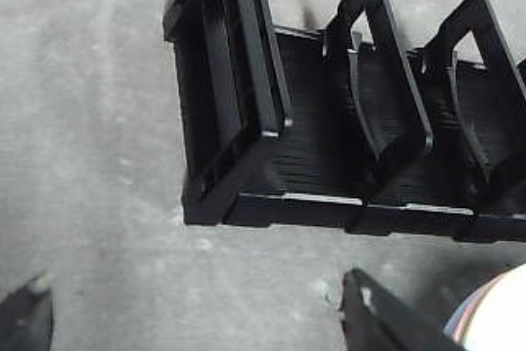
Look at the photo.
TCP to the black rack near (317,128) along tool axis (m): 0.272
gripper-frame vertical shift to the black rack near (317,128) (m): 0.076 down
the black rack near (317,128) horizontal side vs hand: right
